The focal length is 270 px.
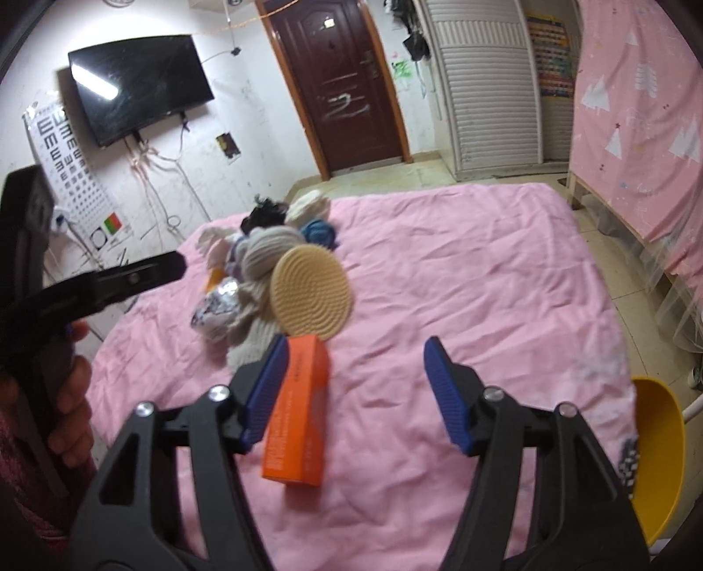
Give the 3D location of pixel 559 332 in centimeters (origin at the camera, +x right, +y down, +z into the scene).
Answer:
(12.3, 3.4, 12.8)

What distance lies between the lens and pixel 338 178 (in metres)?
2.526

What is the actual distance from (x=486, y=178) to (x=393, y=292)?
198.2 centimetres

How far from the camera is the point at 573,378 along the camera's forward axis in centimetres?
10.4

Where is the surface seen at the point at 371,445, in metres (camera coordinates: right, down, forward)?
(0.008, 0.089, 0.122)

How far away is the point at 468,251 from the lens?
209 mm

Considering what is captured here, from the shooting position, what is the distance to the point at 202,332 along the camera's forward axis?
0.632 feet

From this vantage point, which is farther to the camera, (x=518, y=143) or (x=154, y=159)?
(x=518, y=143)

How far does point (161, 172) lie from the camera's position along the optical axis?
0.998 m

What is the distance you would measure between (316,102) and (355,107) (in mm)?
361

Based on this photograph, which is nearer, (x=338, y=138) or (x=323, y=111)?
(x=323, y=111)

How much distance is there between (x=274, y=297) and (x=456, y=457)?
5.83 inches

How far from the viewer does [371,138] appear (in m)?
2.281

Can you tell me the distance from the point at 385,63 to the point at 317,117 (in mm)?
806

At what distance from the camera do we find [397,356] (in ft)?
0.524

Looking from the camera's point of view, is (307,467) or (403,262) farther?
(403,262)

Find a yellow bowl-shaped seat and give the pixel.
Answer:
(659, 461)

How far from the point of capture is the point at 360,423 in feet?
0.441

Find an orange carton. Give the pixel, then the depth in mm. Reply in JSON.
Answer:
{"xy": [299, 413], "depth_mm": 125}
